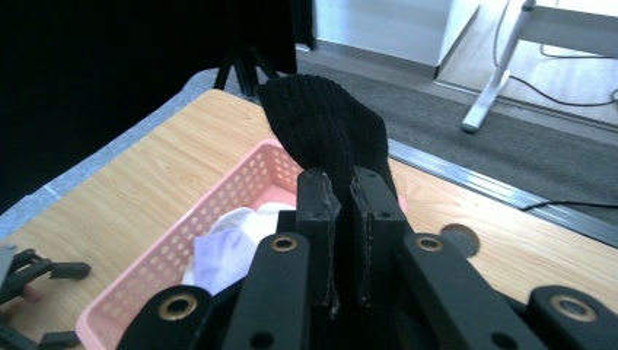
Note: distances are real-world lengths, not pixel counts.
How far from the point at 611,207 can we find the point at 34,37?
189.7cm

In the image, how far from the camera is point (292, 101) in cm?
10.1

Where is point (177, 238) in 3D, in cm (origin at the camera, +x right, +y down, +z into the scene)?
(-15.1, 7.4, 36.4)

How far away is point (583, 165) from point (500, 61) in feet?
1.78

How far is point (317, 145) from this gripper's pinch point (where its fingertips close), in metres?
0.02

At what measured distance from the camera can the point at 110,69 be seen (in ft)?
3.63

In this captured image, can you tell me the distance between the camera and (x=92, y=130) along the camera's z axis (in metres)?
1.14

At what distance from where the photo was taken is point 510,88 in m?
1.51

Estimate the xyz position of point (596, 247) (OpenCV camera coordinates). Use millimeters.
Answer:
(348, 88, 379)

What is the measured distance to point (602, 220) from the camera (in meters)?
1.04

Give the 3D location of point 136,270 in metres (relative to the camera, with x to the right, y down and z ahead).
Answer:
(-0.181, 0.101, 0.332)

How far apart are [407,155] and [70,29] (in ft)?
4.08

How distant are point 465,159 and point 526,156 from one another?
236mm

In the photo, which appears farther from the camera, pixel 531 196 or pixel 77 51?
pixel 531 196

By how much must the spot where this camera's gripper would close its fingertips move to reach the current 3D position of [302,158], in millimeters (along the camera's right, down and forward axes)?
(-11, -12, -13)

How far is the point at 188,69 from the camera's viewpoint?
140.0 cm

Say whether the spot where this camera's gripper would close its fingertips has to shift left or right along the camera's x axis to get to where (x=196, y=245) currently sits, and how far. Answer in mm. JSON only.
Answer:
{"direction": "left", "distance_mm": 144}

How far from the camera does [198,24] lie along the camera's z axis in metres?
1.31

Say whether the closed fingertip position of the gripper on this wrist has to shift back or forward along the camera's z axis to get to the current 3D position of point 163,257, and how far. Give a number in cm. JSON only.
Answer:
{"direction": "forward", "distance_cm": 24.6}

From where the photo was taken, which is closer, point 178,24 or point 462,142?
point 178,24

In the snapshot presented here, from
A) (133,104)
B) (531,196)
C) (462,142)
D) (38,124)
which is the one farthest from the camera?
(462,142)

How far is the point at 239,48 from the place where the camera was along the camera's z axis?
146.6cm

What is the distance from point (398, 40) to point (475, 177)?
0.82 meters

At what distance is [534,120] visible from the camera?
4.489ft

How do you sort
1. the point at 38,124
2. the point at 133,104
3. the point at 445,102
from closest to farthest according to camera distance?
the point at 38,124, the point at 133,104, the point at 445,102

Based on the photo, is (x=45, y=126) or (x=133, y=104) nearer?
(x=45, y=126)

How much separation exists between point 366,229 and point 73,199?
23.05 inches
